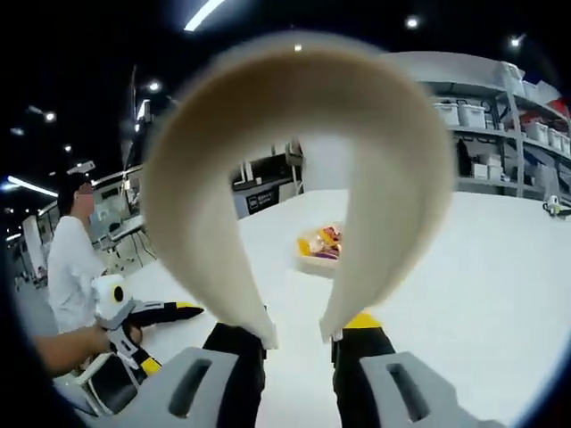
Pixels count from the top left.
(1) distance camera the spot at (355, 341)
Answer in mm.
Solution: From the lens, the spot at (355, 341) is about 66 mm away.
(2) Along the optical axis, what's the offset from the spot at (278, 369) to the spot at (274, 170) (mm)?
Solution: The offset in depth of the spot at (274, 170) relative to the spot at (278, 369) is 2798 mm.
(3) quick q: the spot at (174, 336) farther from cam than the spot at (330, 372)?
Solution: Yep
(4) What's the length of the vector from the spot at (174, 336) to the spot at (299, 298) (mm)?
Solution: The vector from the spot at (174, 336) to the spot at (299, 298) has a length of 224 mm.
(5) Along the viewing direction, how far away is the spot at (180, 338) (mm)?
Solution: The camera is separated from the spot at (180, 338) by 212 mm.
